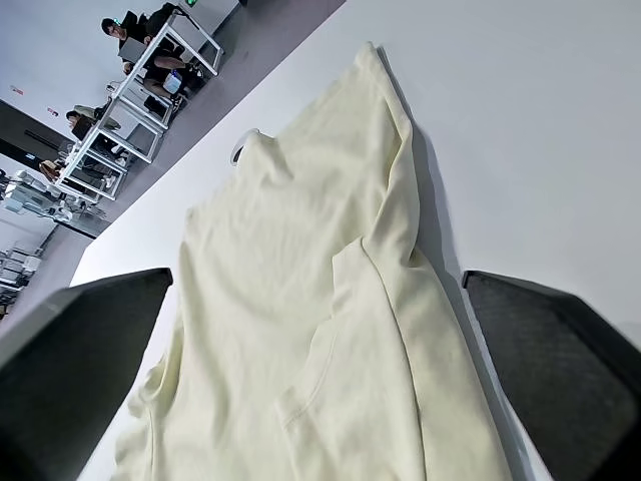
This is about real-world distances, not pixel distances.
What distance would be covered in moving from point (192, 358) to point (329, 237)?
0.181 metres

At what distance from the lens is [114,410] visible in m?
0.073

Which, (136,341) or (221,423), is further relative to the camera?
(221,423)

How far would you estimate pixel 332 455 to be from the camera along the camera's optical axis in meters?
0.152

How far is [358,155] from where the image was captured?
0.795ft

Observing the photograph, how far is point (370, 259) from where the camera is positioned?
185 millimetres

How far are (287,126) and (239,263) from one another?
6.67 inches

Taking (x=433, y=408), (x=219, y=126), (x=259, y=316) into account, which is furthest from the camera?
(x=219, y=126)

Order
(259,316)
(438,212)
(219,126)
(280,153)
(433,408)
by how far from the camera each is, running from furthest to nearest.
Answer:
(219,126)
(280,153)
(259,316)
(438,212)
(433,408)

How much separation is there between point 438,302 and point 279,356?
0.382 ft

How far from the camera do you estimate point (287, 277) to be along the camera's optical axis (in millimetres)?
241

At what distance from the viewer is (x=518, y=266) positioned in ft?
0.454

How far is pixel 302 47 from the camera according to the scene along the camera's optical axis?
41.9cm

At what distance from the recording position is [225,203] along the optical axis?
0.376 m

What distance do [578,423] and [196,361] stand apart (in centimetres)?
28.5

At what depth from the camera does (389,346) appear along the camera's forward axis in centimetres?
15.4

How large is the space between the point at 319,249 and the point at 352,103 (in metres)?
0.149

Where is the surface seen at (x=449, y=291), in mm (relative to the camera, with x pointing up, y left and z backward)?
(-17, -65, -153)

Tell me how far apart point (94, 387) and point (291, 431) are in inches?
5.19

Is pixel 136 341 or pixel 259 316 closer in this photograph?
pixel 136 341

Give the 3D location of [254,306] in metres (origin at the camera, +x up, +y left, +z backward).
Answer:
(-0.041, 0.055, -0.256)

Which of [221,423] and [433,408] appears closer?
[433,408]

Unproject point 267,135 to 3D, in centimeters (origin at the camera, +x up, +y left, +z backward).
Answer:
(15.1, 6.5, -37.9)
